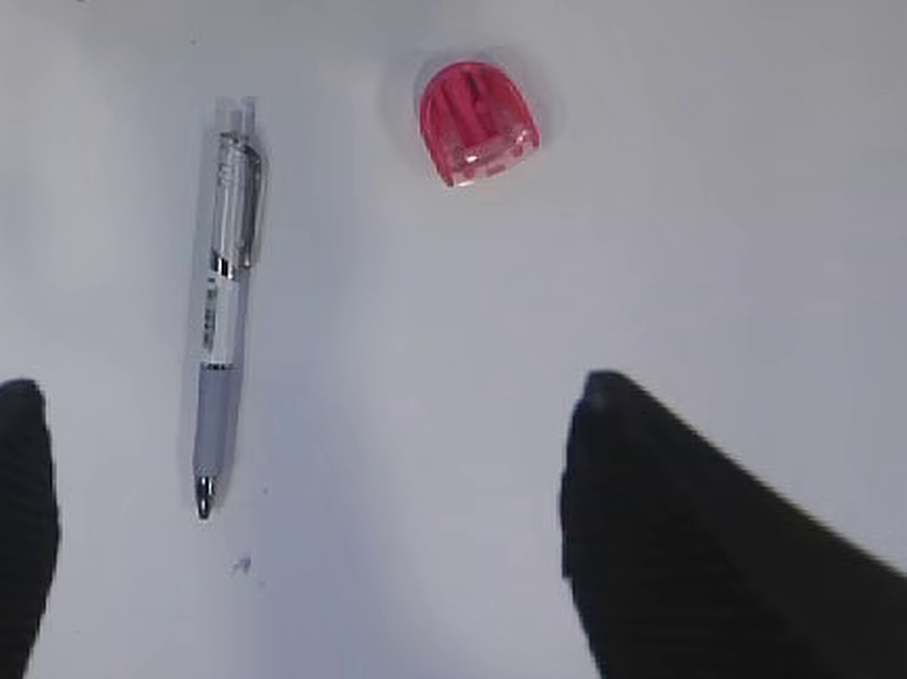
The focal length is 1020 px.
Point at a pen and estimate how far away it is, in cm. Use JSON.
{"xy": [239, 161], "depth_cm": 36.9}
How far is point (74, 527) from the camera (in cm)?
38.6
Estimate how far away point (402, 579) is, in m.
0.370
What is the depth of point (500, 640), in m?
0.366
